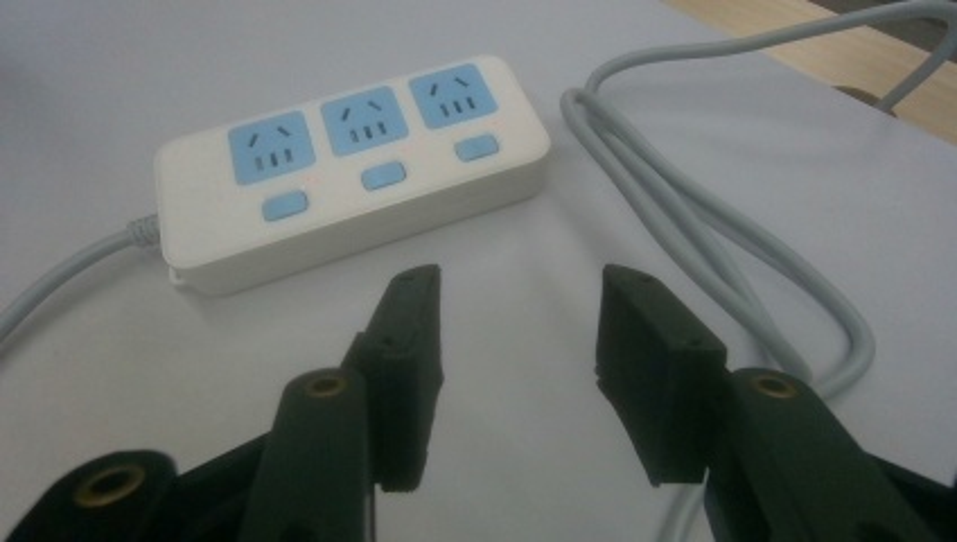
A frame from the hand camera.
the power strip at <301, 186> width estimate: 7 centimetres
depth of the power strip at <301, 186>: 20 centimetres
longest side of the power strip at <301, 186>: 16 centimetres
